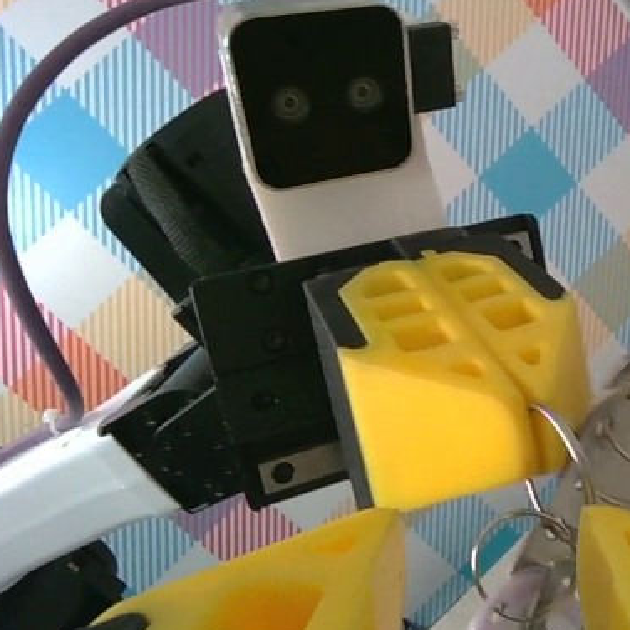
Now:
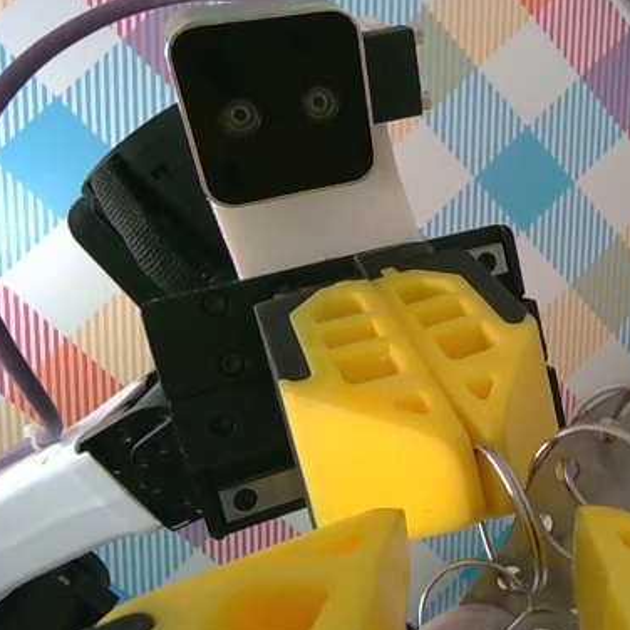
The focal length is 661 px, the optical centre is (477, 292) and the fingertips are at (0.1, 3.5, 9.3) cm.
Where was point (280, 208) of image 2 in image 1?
[321, 193]
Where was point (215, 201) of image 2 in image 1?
[259, 186]
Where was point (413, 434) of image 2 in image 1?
[470, 395]
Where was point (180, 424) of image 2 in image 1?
[224, 398]
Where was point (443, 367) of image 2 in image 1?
[491, 337]
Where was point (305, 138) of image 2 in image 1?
[347, 126]
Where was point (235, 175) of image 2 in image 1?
[278, 161]
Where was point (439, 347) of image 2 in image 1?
[486, 320]
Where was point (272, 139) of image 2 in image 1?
[316, 127]
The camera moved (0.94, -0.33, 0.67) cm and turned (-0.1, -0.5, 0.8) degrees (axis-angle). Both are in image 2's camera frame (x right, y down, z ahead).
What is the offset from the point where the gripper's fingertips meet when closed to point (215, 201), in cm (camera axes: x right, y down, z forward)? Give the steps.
Match in image 1: (259, 186)
Lens distortion: small
Without the rotation = (259, 186) rotated by (0.1, 0.5, -0.8) degrees = (264, 188)
Shift in x = 264 − 215 = 49 px
Pixels from centre = 264 − 477 = -213 px
Depth = (focal length × move right − pixels from centre × move ahead) ÷ shift = (661 × 0.94 − (-213) × 0.67) ÷ 49 = (621.34 − (-142.71)) ÷ 49 = 764.05 ÷ 49 = 15.6 cm
Right of the camera = (x − centre x) × depth ÷ focal length = (215 − 477) × 15.6 ÷ 661 = -6.2 cm
Down from the camera = (y − centre y) × depth ÷ focal length = (201 − 292) × 15.6 ÷ 661 = -2.1 cm
Offset = (right, down, depth) − fingertips = (-6.2, -2.1, 15.6) − (0.1, 3.5, 9.3) = (-6.3, -5.6, 6.3) cm
Between the fingers? no
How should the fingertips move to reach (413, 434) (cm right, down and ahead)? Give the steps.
Match in image 1: (470, 395)
Lens distortion: small
Without the rotation = (470, 395) rotated by (0.1, 0.5, -0.8) degrees = (477, 394)
Shift in x = 477 − 413 = 64 px
Pixels from centre = 477 − 477 = 0 px
Depth = (focal length × move right − pixels from centre × move ahead) ÷ shift = (661 × 0.94 − 0 × 0.67) ÷ 64 = (621.34 − 0) ÷ 64 = 621.34 ÷ 64 = 9.7 cm
Right of the camera = (x − centre x) × depth ÷ focal length = (413 − 477) × 9.7 ÷ 661 = -0.9 cm
Down from the camera = (y − centre y) × depth ÷ focal length = (434 − 292) × 9.7 ÷ 661 = 2.1 cm
Offset = (right, down, depth) − fingertips = (-0.9, 2.1, 9.7) − (0.1, 3.5, 9.3) = (-1.0, -1.4, 0.4) cm
Between the fingers? maybe
